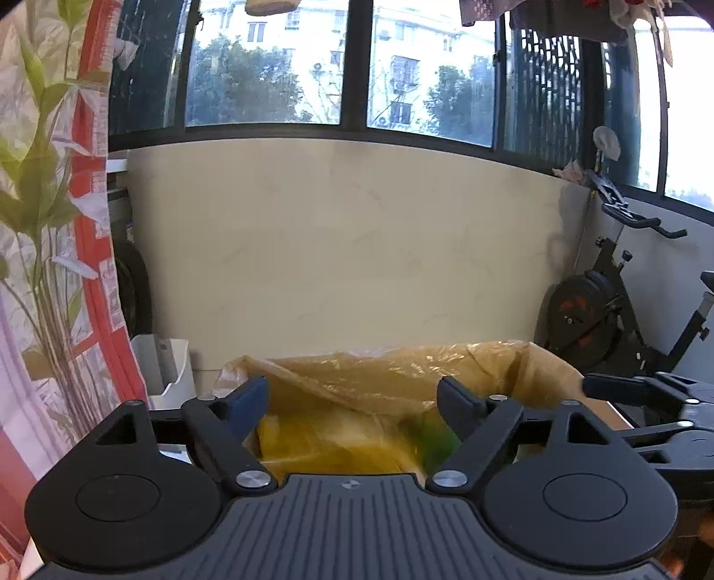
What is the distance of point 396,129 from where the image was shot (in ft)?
4.285

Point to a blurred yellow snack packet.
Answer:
[339, 442]

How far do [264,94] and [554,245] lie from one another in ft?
5.133

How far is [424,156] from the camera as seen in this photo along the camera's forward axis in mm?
1241

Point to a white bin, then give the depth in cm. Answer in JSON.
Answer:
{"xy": [165, 366], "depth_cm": 96.9}

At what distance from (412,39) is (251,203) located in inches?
40.99

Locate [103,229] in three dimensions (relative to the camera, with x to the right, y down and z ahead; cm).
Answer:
(-46.9, -14.2, 49.1)

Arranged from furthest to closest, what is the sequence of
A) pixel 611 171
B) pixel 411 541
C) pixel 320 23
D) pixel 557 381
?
pixel 611 171, pixel 320 23, pixel 557 381, pixel 411 541

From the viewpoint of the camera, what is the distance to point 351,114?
1.245m

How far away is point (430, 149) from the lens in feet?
4.230

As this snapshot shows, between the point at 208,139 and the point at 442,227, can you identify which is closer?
the point at 208,139

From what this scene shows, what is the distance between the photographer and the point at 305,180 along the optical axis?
3.896ft

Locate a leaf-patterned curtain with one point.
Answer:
(54,223)

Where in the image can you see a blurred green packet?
(440, 446)

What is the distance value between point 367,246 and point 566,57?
5.850 ft

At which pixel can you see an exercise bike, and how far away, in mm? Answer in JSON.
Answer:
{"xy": [598, 312], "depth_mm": 1209}

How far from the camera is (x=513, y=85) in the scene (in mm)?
1320

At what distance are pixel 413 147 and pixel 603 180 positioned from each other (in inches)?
36.17

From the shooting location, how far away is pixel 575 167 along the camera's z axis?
55.45 inches

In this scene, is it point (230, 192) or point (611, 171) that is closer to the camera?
point (230, 192)

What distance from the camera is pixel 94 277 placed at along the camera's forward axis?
0.479 metres

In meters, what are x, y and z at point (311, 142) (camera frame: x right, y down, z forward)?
(-0.152, -0.603, 1.139)

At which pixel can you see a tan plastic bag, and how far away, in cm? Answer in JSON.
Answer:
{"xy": [549, 366], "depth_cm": 28.2}
